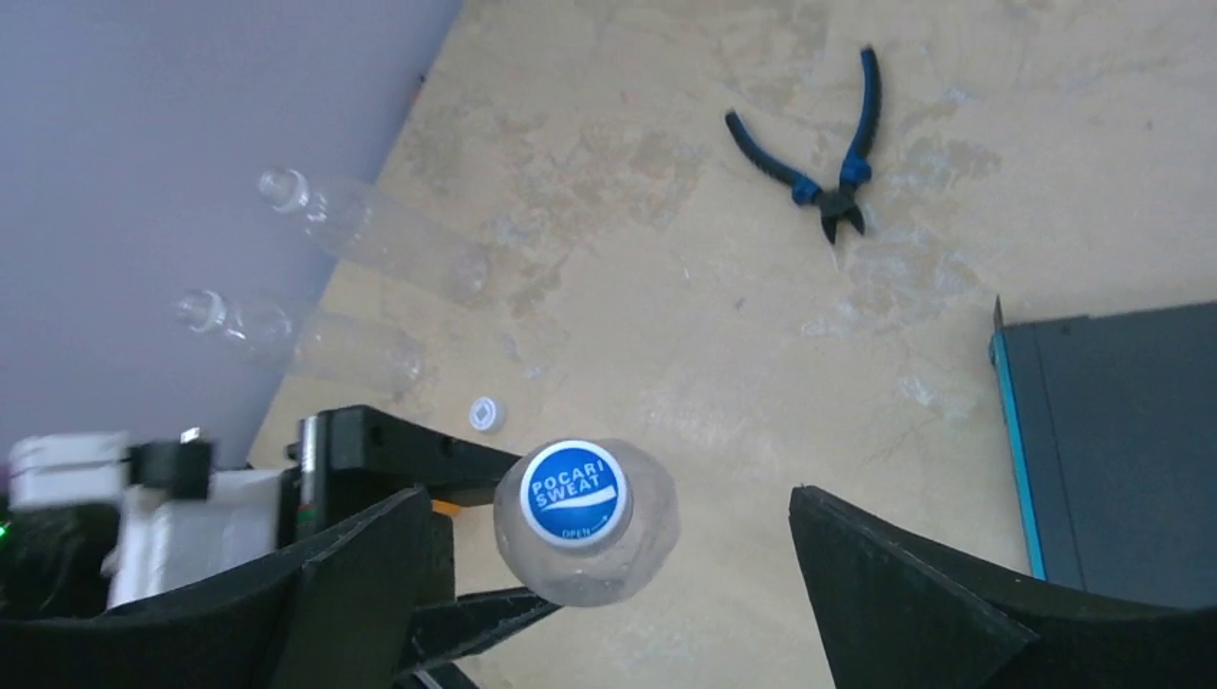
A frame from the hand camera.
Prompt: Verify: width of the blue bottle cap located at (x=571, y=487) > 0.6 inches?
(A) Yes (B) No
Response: A

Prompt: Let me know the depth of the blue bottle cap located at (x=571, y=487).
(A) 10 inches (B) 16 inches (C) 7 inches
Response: C

